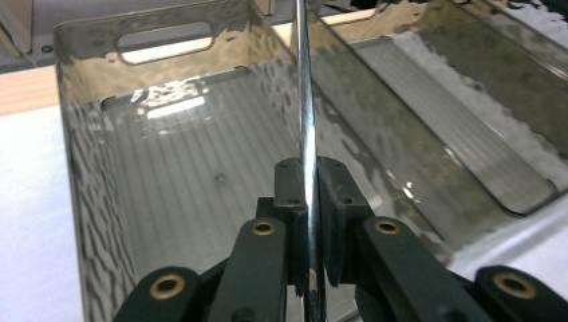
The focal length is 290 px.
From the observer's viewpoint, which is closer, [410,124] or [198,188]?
[410,124]

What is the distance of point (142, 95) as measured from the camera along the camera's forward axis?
27.9 cm

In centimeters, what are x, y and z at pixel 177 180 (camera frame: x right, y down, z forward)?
(-8.4, 1.5, 23.0)

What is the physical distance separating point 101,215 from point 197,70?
18.3 cm

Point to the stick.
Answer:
(304,101)

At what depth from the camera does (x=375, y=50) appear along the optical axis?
14.27 inches

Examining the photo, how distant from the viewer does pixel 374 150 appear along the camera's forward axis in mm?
238

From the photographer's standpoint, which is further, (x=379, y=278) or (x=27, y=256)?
(x=27, y=256)

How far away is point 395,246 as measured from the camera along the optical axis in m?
0.06

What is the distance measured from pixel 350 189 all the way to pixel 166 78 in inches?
10.29

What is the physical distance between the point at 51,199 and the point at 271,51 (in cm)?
20.4

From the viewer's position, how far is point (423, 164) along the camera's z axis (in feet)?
0.64

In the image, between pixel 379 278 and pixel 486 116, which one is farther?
pixel 486 116

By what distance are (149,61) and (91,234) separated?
0.19 m

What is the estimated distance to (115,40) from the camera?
242 millimetres

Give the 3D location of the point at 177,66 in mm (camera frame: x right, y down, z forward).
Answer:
(-105, -93, 285)

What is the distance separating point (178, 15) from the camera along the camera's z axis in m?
0.25

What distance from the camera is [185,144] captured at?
9.87 inches
